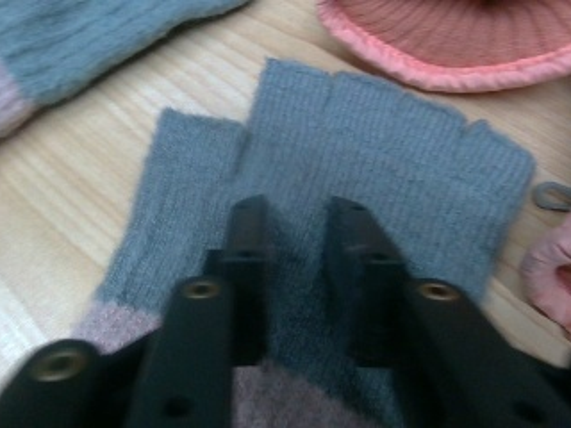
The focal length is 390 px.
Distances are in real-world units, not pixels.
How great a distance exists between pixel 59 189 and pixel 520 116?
0.161 m

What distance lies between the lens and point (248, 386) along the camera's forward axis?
0.279ft

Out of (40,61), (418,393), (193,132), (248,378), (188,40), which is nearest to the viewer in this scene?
(418,393)

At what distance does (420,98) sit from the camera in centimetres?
13.3

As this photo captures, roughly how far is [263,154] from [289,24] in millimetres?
80

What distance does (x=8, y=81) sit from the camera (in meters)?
0.123

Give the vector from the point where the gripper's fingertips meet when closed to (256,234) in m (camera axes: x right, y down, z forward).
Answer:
(-0.007, -0.002, -0.032)

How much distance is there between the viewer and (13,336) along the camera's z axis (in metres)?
0.102

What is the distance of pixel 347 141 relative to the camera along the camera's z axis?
110mm

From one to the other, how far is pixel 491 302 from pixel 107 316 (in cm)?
10.6

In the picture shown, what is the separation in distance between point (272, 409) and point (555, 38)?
0.438 feet

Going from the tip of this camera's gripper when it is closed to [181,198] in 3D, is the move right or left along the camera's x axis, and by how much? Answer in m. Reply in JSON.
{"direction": "left", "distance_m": 0.028}

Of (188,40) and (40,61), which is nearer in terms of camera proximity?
(40,61)

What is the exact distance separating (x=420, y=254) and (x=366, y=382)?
33 millimetres

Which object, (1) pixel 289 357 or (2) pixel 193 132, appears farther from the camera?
(2) pixel 193 132

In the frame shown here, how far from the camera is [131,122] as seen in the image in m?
0.135

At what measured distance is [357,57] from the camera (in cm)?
15.3

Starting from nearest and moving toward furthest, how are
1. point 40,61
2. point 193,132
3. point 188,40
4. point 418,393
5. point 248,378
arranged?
point 418,393 < point 248,378 < point 193,132 < point 40,61 < point 188,40

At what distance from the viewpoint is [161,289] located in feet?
0.303

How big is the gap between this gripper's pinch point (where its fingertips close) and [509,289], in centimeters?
6.5

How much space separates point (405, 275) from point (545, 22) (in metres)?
0.101

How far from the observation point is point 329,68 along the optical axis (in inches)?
5.90

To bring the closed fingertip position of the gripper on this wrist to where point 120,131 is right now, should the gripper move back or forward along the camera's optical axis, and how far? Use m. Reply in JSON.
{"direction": "forward", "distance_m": 0.020}

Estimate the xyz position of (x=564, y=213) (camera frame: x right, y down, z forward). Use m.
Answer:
(0.088, 0.000, 0.128)

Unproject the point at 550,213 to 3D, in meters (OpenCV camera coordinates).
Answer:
(0.083, 0.000, 0.128)

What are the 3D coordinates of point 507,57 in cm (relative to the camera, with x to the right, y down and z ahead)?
(7.0, -4.9, 12.7)

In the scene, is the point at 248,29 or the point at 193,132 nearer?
the point at 193,132
